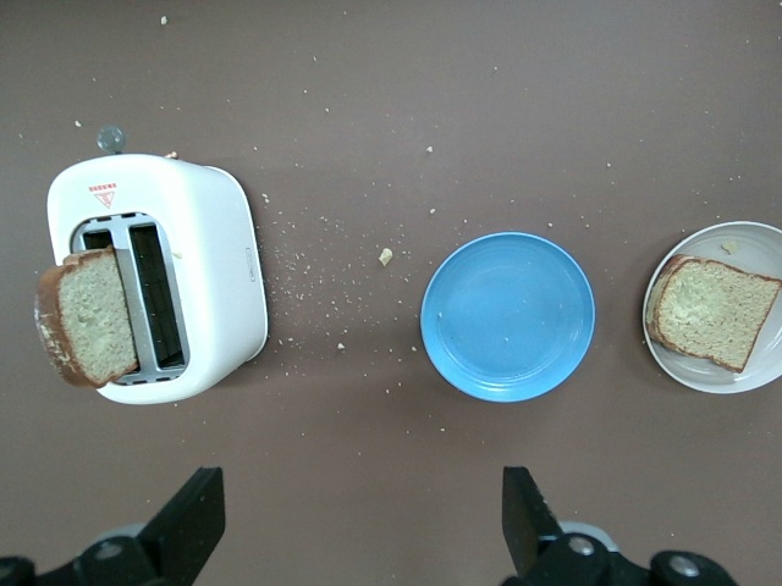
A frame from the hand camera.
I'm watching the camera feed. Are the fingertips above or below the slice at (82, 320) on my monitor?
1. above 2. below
2.
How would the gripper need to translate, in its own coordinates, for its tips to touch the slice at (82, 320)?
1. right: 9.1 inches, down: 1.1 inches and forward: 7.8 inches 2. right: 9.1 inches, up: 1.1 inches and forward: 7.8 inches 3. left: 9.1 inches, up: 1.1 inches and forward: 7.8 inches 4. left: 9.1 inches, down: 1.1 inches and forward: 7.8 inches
3.
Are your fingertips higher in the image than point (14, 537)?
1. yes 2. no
1.
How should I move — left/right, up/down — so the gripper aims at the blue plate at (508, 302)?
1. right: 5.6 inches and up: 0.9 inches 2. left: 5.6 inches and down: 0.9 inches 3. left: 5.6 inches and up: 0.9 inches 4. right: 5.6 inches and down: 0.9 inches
1.
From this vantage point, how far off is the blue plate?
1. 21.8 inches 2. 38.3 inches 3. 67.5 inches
1.
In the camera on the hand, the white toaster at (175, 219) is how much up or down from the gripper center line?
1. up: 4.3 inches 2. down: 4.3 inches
1.
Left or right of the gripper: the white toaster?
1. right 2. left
2.
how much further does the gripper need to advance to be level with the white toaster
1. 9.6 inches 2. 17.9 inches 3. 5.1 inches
1.
